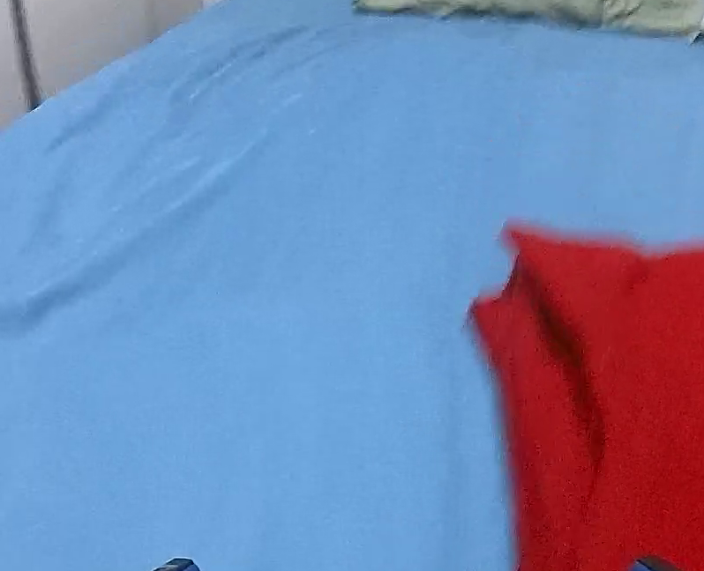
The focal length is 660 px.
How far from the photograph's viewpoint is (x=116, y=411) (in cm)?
26.9

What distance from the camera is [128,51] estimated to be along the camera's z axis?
1196 millimetres

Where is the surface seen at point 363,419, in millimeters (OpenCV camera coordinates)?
(4, 54, 260)

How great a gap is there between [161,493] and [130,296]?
0.143 m

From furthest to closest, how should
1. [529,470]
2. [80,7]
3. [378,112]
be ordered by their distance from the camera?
[80,7] > [378,112] > [529,470]

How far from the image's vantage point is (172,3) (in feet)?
4.441

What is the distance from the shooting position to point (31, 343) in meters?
0.314

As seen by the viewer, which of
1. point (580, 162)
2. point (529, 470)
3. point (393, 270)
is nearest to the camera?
point (529, 470)

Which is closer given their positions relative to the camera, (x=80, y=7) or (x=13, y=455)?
(x=13, y=455)

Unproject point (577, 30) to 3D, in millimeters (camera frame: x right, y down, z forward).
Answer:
(349, -432, 967)

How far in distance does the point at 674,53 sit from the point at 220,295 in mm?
860

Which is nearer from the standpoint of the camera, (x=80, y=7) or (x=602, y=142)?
(x=602, y=142)

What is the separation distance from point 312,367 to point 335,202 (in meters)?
0.167

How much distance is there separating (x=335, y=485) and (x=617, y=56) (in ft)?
2.640

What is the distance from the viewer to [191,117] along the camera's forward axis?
0.580 meters

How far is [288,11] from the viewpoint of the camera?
1.004m

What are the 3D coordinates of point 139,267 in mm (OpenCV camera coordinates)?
(-124, -14, 369)

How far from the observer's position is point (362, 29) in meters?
0.905

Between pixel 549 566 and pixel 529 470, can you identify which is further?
pixel 529 470

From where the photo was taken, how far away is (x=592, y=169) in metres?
0.479

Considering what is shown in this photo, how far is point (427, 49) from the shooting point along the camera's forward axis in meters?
0.802

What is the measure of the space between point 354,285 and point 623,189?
23.6 centimetres

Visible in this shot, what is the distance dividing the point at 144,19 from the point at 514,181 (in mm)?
1076
